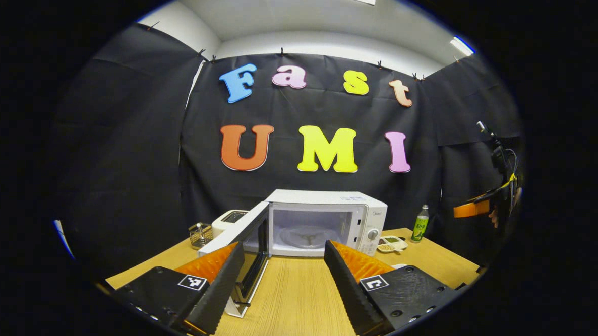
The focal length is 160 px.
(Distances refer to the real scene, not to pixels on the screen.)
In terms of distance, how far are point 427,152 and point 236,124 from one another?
1260 mm

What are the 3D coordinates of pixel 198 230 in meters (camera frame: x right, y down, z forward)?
(-0.353, 0.250, 0.451)

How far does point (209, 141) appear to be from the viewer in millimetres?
796

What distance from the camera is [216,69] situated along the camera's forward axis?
2.655 ft

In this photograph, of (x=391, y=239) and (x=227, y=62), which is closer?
(x=391, y=239)

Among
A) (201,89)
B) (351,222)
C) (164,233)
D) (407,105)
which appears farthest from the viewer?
(407,105)

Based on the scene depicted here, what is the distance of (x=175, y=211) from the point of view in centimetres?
67.7

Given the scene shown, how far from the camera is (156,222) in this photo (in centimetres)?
54.0

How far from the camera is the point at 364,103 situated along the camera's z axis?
0.91 m

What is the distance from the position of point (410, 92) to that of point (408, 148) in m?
0.57

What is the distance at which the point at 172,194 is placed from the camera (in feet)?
2.21

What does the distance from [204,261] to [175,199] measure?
2.853ft

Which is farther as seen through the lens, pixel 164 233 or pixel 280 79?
pixel 280 79

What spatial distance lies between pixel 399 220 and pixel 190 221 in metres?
1.28

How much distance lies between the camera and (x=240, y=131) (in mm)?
833

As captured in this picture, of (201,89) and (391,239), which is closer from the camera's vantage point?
(391,239)

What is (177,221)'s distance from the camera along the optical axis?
0.68 metres

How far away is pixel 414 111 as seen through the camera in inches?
35.21

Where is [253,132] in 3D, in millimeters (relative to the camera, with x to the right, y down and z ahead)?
(-247, -227, 847)

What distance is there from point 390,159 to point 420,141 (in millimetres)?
333

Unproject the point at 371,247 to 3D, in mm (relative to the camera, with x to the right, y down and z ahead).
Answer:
(253, 300, 446)

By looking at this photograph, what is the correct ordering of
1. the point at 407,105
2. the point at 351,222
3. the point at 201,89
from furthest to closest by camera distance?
the point at 407,105 → the point at 201,89 → the point at 351,222

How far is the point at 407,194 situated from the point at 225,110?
1251mm
